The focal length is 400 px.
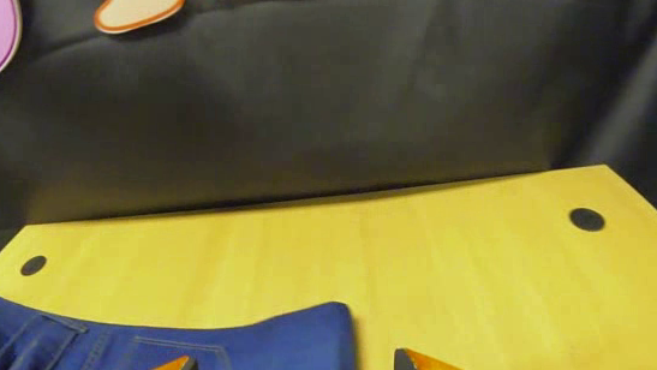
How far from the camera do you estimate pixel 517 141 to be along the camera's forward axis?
0.558 meters

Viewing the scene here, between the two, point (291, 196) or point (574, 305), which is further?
point (291, 196)

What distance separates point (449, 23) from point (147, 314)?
1.915 ft

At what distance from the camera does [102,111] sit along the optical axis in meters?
0.475

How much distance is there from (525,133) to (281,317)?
475mm

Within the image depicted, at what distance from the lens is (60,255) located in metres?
0.542

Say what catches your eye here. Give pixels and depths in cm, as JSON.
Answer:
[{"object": "worktop", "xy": [484, 286], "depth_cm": 40.3}]

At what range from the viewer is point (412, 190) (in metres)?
0.602

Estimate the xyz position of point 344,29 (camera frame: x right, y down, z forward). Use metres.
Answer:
(0.023, -0.223, 0.451)

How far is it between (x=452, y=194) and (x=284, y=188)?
0.262 m

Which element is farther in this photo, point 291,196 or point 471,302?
point 291,196

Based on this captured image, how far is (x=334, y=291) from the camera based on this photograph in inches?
17.19

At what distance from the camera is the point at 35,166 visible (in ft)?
1.690

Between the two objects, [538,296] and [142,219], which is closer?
[538,296]

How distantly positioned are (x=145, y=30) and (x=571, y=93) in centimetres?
63.4

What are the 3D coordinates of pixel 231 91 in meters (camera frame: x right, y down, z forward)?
(-0.126, -0.141, 0.483)

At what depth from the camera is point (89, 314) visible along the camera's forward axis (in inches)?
16.77

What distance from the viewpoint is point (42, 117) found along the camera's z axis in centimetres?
46.3
